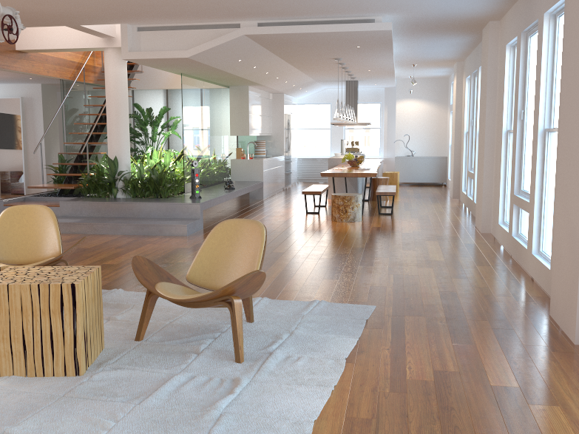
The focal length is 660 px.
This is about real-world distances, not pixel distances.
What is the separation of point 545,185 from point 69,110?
8.65 m

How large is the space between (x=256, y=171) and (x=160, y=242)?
17.9 ft

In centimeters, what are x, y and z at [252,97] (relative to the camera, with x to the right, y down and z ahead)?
(-76, -243, 1343)

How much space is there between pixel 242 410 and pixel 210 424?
211 millimetres

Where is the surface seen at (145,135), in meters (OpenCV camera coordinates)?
(-2.94, -1.66, 13.36)

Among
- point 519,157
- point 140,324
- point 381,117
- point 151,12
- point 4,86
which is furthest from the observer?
point 381,117

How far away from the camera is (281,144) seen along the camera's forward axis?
615 inches

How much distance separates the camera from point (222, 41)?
322 inches

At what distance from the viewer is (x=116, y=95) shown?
31.8 ft

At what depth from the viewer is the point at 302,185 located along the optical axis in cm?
1681

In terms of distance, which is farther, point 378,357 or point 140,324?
point 140,324

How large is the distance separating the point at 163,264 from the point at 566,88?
4.06m

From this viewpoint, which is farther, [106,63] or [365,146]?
[365,146]

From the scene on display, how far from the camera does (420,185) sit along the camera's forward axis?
54.6ft

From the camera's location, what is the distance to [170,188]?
972cm

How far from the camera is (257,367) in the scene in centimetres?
363

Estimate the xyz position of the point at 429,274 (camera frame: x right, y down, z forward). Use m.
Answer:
(1.31, 0.54, 6.12)

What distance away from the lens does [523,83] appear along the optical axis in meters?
6.89

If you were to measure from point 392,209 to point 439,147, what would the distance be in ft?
22.8

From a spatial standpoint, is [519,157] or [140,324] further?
[519,157]

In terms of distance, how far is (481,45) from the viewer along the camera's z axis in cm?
1022

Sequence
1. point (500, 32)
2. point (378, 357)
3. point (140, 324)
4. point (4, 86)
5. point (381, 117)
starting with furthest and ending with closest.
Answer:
point (381, 117), point (4, 86), point (500, 32), point (140, 324), point (378, 357)

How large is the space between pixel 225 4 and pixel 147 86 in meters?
7.21
